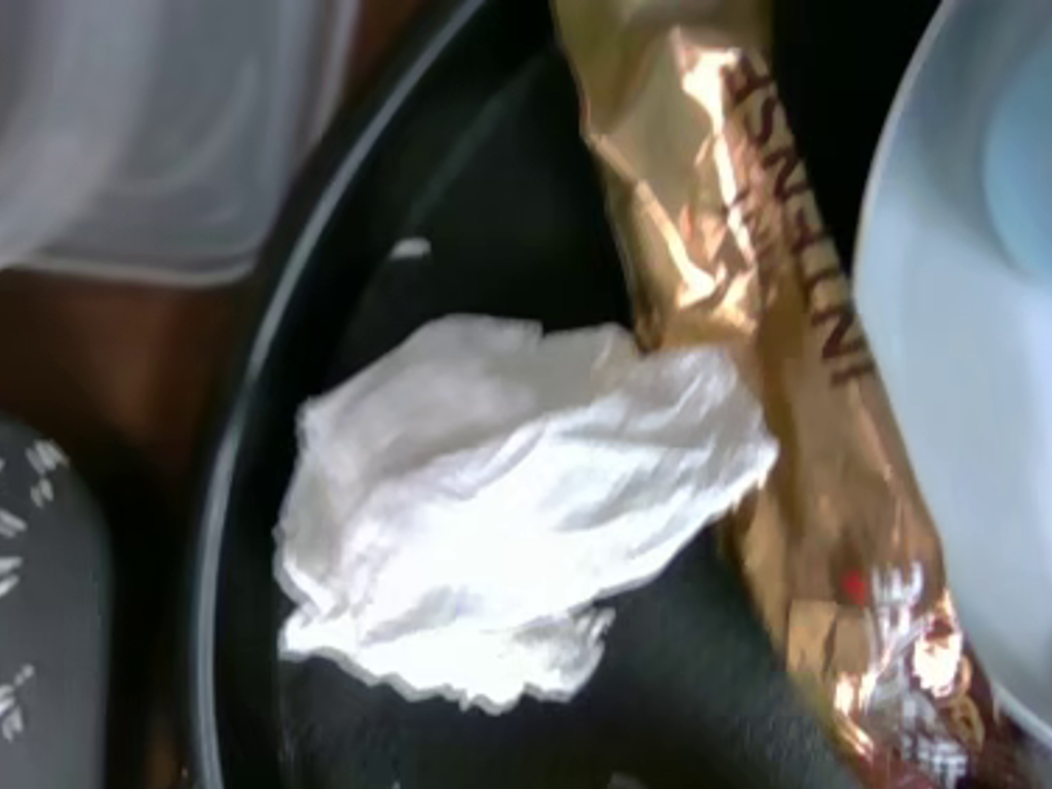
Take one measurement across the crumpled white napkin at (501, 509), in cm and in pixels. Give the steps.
Actual size ≈ 6.7 cm
Endpoints: (295, 466), (684, 548)
Size in pixels = √((684 - 295)² + (548 - 466)²) = 398 px
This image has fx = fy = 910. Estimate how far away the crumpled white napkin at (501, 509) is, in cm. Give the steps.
Distance = focal length · actual size / size in pixels = 910 · 6.7 / 398 = 15.3 cm
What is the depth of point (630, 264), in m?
0.152
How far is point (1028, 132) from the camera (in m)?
0.154
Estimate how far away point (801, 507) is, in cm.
14.4
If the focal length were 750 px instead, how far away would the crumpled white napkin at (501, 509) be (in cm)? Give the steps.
Distance = focal length · actual size / size in pixels = 750 · 6.7 / 398 = 12.6 cm
